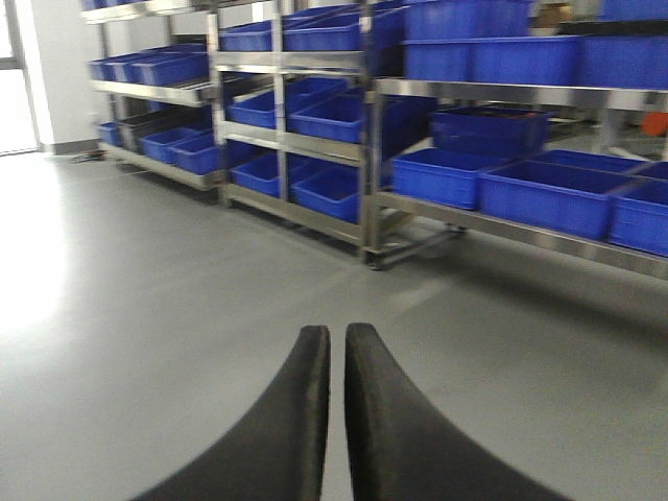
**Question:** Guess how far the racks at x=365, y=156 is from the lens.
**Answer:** Roughly 231.5 centimetres from the viewpoint.

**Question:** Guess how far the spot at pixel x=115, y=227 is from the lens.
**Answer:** Roughly 310.4 centimetres from the viewpoint.

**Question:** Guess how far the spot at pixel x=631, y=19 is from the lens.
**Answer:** Roughly 164.9 centimetres from the viewpoint.

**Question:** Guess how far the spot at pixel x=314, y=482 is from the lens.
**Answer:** Roughly 6.2 centimetres from the viewpoint.

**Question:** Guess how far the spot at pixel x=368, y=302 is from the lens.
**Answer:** Roughly 217.5 centimetres from the viewpoint.

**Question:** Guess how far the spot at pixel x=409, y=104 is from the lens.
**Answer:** Roughly 238.8 centimetres from the viewpoint.

